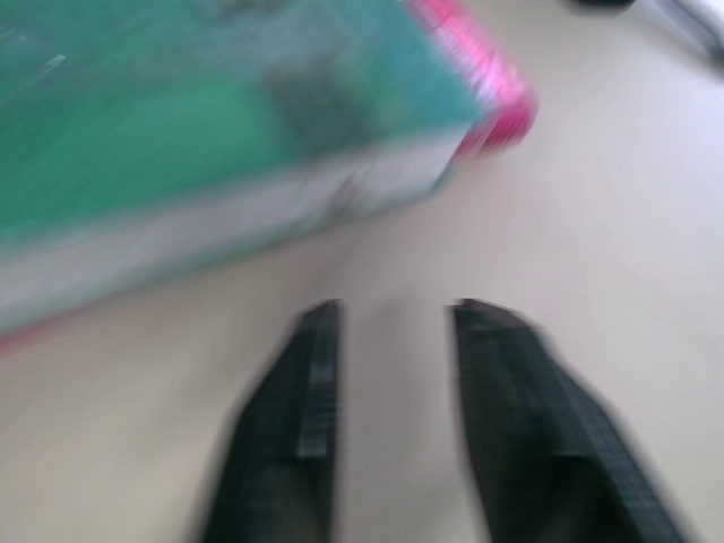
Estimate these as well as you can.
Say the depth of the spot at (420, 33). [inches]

6.4 inches.

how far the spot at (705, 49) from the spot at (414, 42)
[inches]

10.8 inches.

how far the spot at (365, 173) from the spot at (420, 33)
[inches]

2.6 inches.

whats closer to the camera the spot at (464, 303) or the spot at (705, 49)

The spot at (464, 303).

